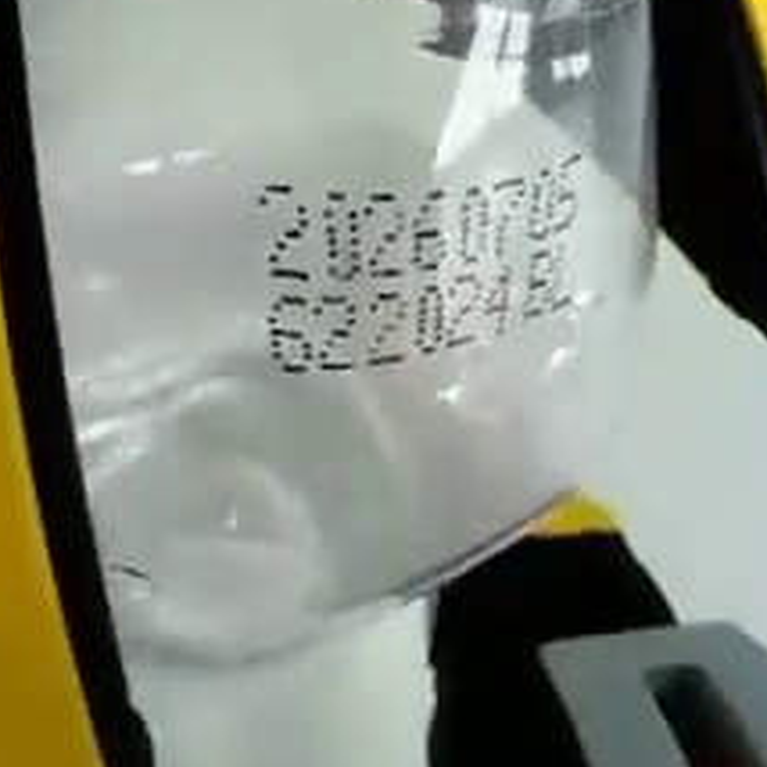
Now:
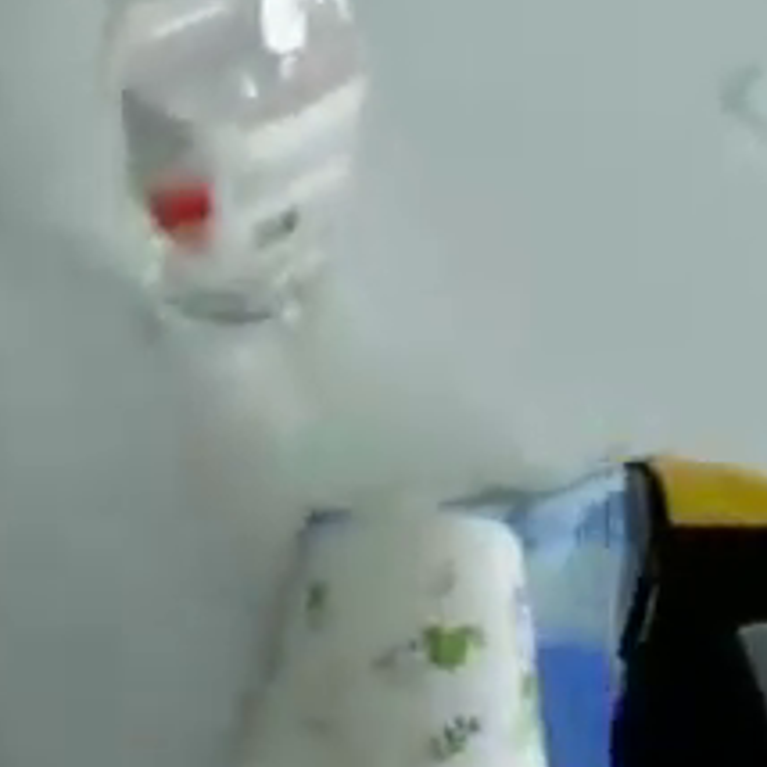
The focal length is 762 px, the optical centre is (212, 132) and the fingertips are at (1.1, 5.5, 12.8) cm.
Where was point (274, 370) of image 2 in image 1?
[233, 751]
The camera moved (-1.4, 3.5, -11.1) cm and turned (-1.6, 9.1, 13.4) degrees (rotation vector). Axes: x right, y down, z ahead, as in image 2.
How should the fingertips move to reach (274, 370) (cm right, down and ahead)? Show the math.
In image 1: (233, 751)
Lens distortion: too large to triangulate
Depth ≈ 23.8 cm
Right of the camera ≈ 2.0 cm
Down from the camera ≈ 7.7 cm
Offset = (right, down, depth) - fingertips = (2.0, 7.7, 23.8) - (1.1, 5.5, 12.8) = (0.9, 2.2, 11.0) cm
Between the fingers? no
